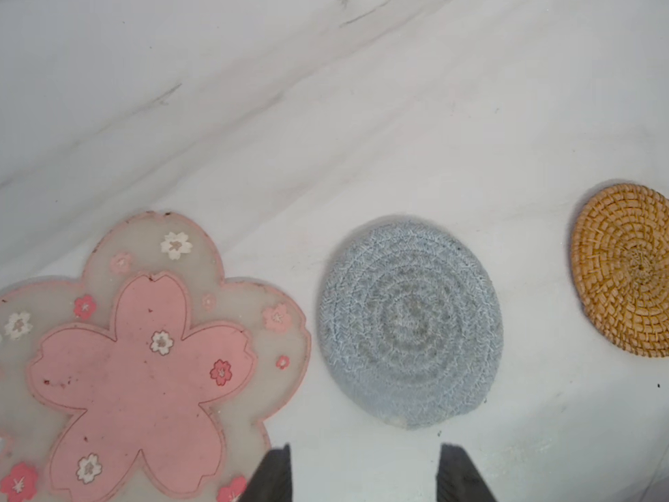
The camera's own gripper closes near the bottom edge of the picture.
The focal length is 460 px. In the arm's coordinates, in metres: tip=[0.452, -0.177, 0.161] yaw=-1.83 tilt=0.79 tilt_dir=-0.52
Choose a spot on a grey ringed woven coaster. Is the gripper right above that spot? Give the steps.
Grey ringed woven coaster: pixel (407, 301)
Spot straight below the gripper: (293, 407)
Offset right in the image ≈ 0.060 m
Offset up in the image ≈ 0.050 m
Image right, in the arm's axes = (cos(yaw), sin(yaw)) = (cos(-1.83), sin(-1.83)) = (-0.256, -0.967)
Image up, in the arm's axes = (-sin(yaw), cos(yaw)) = (0.967, -0.256)
Move = offset right × image right + offset up × image up = 0.060 × (-0.256, -0.967) + 0.050 × (0.967, -0.256) = (0.033, -0.071) m
New position = tip + move = (0.452, -0.177) + (0.033, -0.071) = (0.485, -0.248) m
Length of the move = √(0.033² + (-0.071)²) = 0.078 m
Lined up (within 0.02 m)? 0.078 ≥ 0.02, so no
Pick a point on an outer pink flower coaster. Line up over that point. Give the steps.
Outer pink flower coaster: pixel (125, 372)
Spot straight below the gripper: (293, 407)
Offset right in the image ≈ -0.080 m
Offset up in the image ≈ 0.016 m
Image right, in the arm's axes = (cos(yaw), sin(yaw)) = (cos(-1.83), sin(-1.83)) = (-0.256, -0.967)
Image up, in the arm's axes = (-sin(yaw), cos(yaw)) = (0.967, -0.256)
Move = offset right × image right + offset up × image up = -0.080 × (-0.256, -0.967) + 0.016 × (0.967, -0.256) = (0.036, 0.073) m
New position = tip + move = (0.452, -0.177) + (0.036, 0.073) = (0.488, -0.104) m
Length of the move = √(0.036² + 0.073²) = 0.081 m
Lined up already (within 0.02 m)? 0.081 ≥ 0.02, so no
